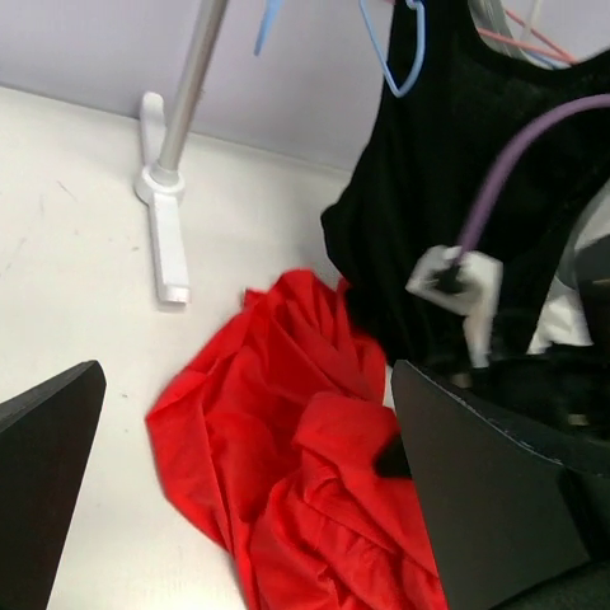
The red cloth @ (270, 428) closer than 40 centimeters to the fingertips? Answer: yep
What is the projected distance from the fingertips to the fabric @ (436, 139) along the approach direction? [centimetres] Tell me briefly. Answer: Estimated 37.1 centimeters.
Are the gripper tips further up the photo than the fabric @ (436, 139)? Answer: Nope.
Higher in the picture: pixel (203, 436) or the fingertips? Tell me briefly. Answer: The fingertips are higher in the picture.
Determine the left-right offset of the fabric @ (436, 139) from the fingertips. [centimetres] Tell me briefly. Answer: Something like 18.7 centimeters right.
